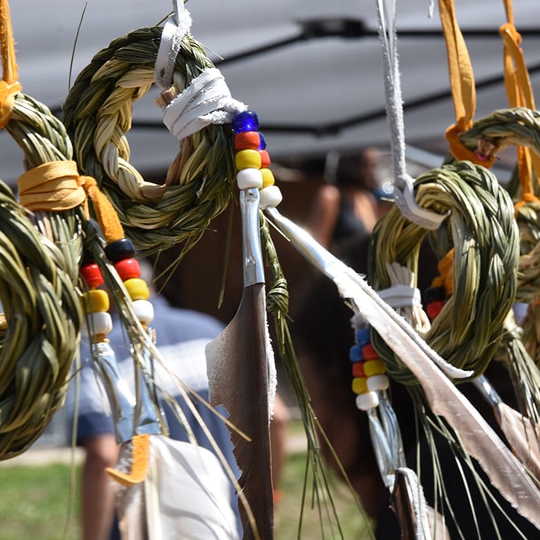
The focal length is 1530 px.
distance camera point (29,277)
Maybe 0.491 m.

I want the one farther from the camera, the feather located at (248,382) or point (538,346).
Point (538,346) is deeper.

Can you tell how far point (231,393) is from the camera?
Approximately 0.545 m.

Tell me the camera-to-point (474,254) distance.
I'd estimate 0.613 m.

